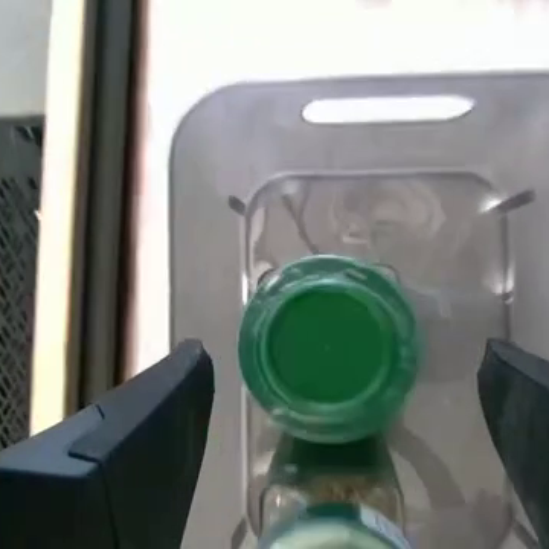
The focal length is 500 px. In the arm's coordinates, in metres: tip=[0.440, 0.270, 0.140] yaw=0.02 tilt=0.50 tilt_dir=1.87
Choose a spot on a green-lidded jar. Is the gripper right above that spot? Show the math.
Green-lidded jar: at (327, 349)
Where the gripper would land: (346, 364)
Error right in the picture ≈ -0.005 m
Error up in the picture ≈ 0.003 m
Picture right, in the arm's axes = (cos(yaw), sin(yaw)) = (cos(0.02), sin(0.02)) = (1.000, 0.020)
Picture up, in the arm's axes = (-sin(yaw), cos(yaw)) = (-0.020, 1.000)
Move = error right × picture right + error up × picture up = -0.005 × (1.000, 0.020) + 0.003 × (-0.020, 1.000) = (-0.005, 0.003) m
New position = tip + move = (0.440, 0.270) + (-0.005, 0.003) = (0.435, 0.273) m
Length of the move = √((-0.005)² + 0.003²) = 0.006 m
Lined up (within 0.02 m)? 0.006 < 0.02, so yes
